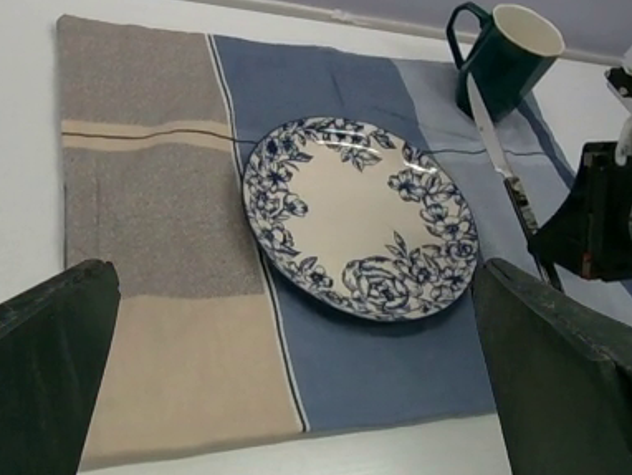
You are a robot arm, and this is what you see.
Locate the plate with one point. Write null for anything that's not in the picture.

(361,217)

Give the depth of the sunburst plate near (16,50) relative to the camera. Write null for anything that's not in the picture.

null

